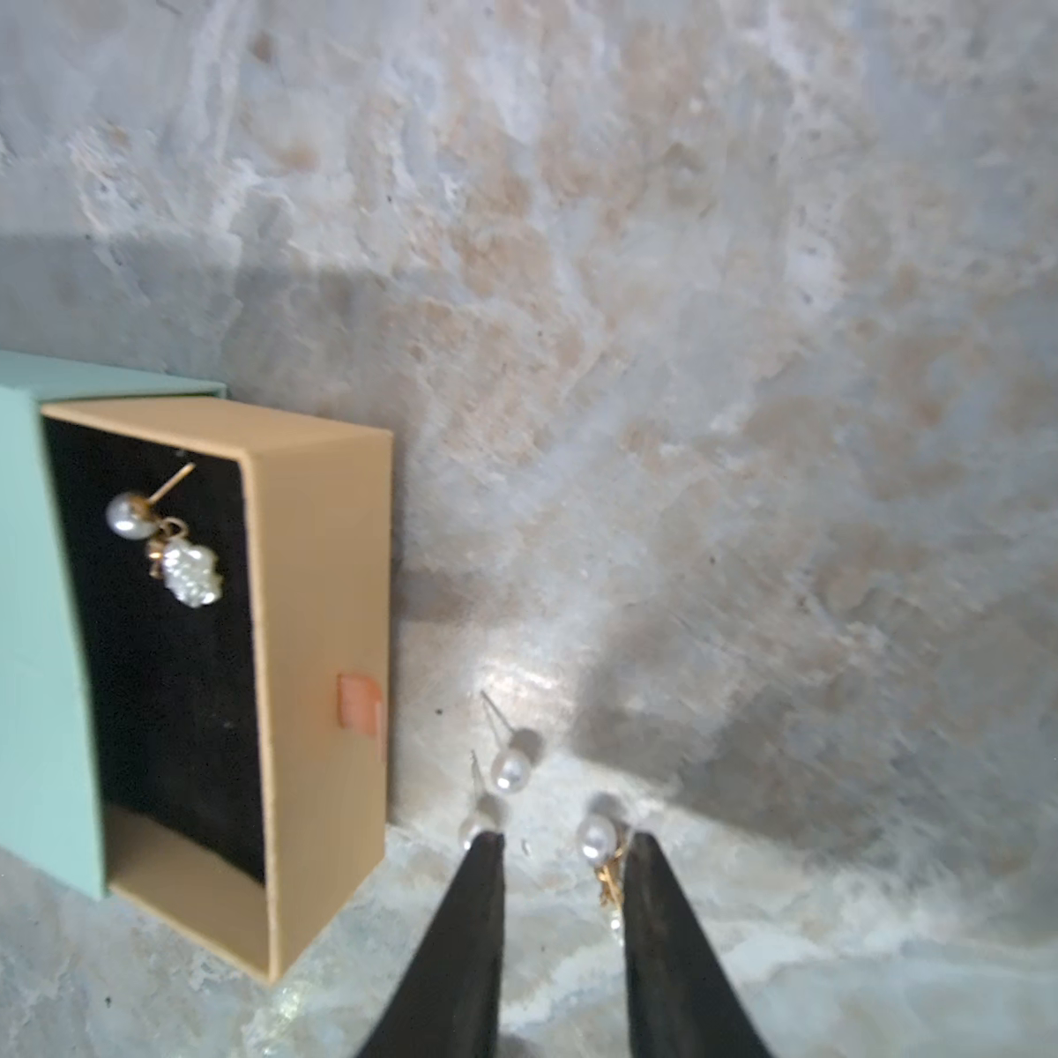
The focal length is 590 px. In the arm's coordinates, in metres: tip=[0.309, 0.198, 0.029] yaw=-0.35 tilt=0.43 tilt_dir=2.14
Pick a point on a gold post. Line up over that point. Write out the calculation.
Gold post: at (596, 839)
Going straight down, the gripper lands at: (608, 798)
Gap right in the picture ≈ -0.002 m
Gap up in the picture ≈ -0.008 m
Picture right, in the arm's axes = (cos(yaw), sin(yaw)) = (cos(-0.35), sin(-0.35)) = (0.939, -0.343)
Picture up, in the arm's axes = (-sin(yaw), cos(yaw)) = (0.343, 0.939)
Move = gap right * picture right + gap up * picture up = -0.002 * (0.939, -0.343) + (-0.008) * (0.343, 0.939) = (-0.005, -0.007) m
Target = tip + move = (0.309, 0.198) + (-0.005, -0.007) = (0.304, 0.191) m
Distance to move = sqrt((-0.005)^2 + (-0.007)^2) = 0.009 m
Already lined up (within 0.02 m)? 0.009 < 0.02, so yes
